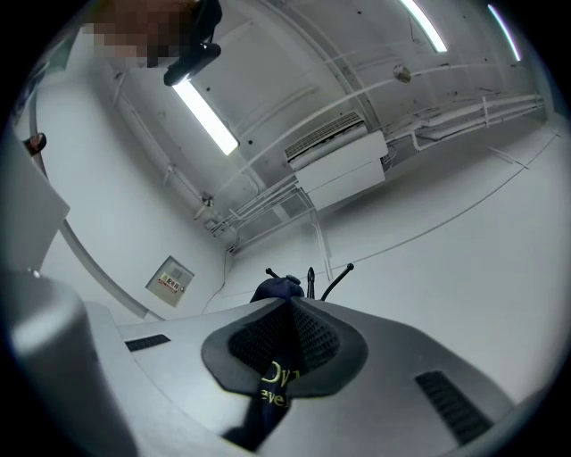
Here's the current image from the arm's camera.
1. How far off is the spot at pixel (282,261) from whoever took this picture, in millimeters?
Its depth is about 1680 millimeters.
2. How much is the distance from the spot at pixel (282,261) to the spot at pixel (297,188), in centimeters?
101.3 centimeters or so.
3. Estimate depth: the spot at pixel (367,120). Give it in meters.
It's about 1.449 meters away.
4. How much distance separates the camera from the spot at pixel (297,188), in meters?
1.863 meters.
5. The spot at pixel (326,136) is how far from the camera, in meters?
Depth: 1.223 meters.
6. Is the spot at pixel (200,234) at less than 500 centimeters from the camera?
Yep
